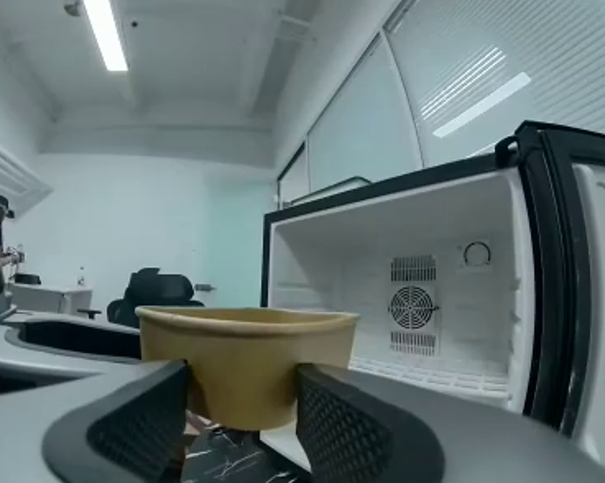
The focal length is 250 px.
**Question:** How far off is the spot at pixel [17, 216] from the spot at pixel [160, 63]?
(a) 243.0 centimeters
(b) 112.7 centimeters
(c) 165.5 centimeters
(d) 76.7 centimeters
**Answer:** (a) 243.0 centimeters

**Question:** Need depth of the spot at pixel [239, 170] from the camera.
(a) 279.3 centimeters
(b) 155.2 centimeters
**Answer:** (a) 279.3 centimeters

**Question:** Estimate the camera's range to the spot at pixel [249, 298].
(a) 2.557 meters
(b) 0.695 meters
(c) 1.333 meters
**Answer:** (a) 2.557 meters

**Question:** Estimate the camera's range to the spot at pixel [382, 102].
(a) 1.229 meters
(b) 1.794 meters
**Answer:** (a) 1.229 meters

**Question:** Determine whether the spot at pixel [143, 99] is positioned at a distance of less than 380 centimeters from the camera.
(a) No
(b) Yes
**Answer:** (b) Yes

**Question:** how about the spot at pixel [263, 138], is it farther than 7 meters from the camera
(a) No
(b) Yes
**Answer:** (a) No

